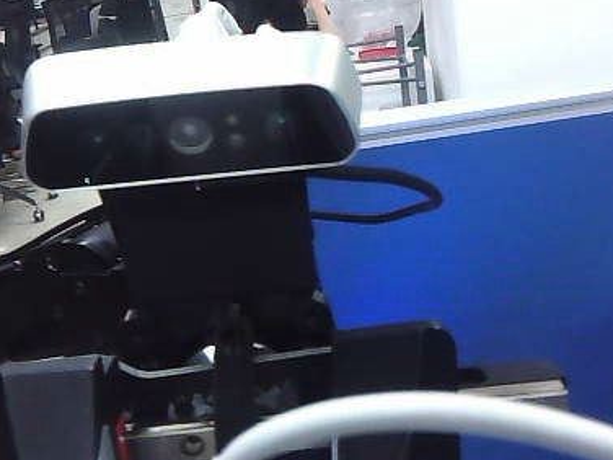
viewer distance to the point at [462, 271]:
25.6 inches.
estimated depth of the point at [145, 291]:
7.7 inches.
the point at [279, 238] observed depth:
7.4 inches.
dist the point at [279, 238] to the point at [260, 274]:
0.5 inches.
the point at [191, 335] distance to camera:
7.9 inches.
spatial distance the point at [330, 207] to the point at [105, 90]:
18.4 inches.
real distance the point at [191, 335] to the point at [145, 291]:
0.7 inches.
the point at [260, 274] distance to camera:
7.6 inches.
